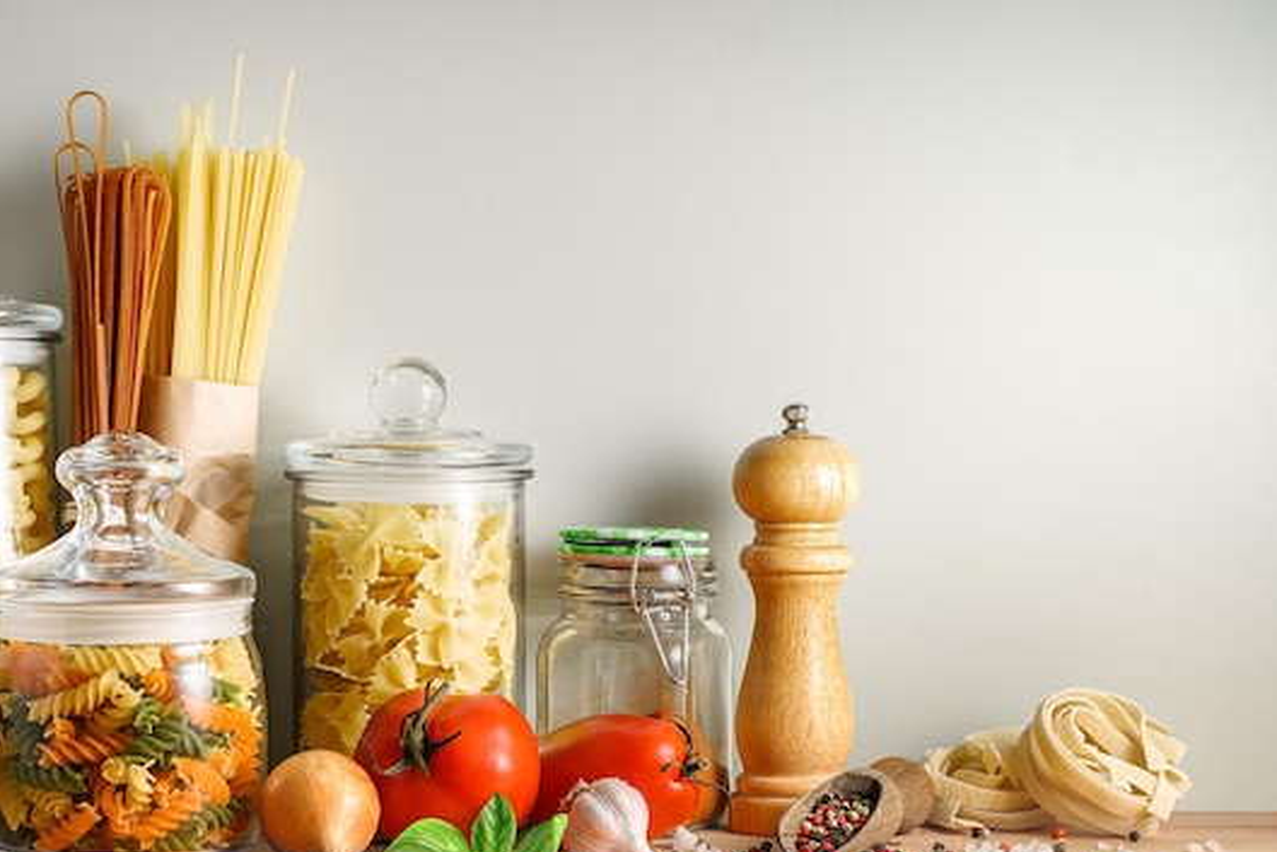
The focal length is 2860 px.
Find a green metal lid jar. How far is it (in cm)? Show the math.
Position in the image: (640, 640)
Endpoints: (590, 527), (715, 819)
Apparent size = sqrt((715 - 590)**2 + (819 - 527)**2) = 318 px
Actual size ~ 12.2 cm
Distance from the camera = focal length * actual size / apparent size = 2860 * 12.2 / 318 = 109.7 cm
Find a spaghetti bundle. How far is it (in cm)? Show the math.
Position in the image: (220, 319)
Endpoints: (201, 546), (240, 59)
Apparent size = sqrt((240 - 201)**2 + (546 - 59)**2) = 489 px
Actual size ~ 18.8 cm
Distance from the camera = focal length * actual size / apparent size = 2860 * 18.8 / 489 = 110.0 cm
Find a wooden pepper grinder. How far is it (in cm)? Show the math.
Position in the image: (790, 621)
Endpoints: (771, 833), (800, 409)
Apparent size = sqrt((800 - 771)**2 + (833 - 409)**2) = 425 px
Actual size ~ 16.0 cm
Distance from the camera = focal length * actual size / apparent size = 2860 * 16.0 / 425 = 107.7 cm
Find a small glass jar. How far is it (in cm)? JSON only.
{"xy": [119, 689], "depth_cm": 96.2}
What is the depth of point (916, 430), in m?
1.15
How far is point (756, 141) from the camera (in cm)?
115.2
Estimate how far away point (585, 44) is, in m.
1.15
